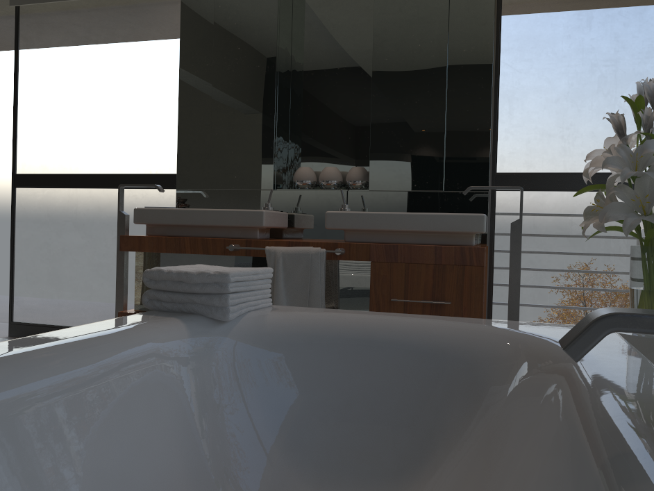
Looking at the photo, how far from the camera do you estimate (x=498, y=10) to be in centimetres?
313

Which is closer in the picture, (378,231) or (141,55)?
(378,231)

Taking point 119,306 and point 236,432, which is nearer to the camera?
point 236,432

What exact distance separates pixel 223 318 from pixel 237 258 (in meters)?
1.33

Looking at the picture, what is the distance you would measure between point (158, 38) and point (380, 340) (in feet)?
28.7

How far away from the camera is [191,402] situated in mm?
1599

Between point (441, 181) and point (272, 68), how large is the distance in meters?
1.14

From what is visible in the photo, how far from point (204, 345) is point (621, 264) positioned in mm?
4512

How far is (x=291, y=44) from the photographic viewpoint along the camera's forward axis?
12.0 feet

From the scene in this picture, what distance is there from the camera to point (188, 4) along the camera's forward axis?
360 cm

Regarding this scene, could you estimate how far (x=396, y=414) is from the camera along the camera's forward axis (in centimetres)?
172

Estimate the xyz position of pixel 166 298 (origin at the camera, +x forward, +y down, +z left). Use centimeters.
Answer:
(183, 16, 48)

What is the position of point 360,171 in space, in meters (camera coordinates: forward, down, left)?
(3.36, -0.40, -0.18)

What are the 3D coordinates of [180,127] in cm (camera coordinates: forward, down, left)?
(362, -70, 86)

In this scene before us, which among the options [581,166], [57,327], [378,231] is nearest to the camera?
[378,231]

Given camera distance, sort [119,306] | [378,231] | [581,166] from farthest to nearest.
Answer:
[581,166] > [119,306] > [378,231]

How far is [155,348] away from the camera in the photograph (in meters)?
1.54

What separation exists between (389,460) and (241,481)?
1.30 feet

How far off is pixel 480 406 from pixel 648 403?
2.16ft

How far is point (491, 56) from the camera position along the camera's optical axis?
3.12m

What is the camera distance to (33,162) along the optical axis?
6596 millimetres

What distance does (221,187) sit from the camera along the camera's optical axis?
11.6 ft

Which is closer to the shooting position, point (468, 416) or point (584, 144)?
point (468, 416)
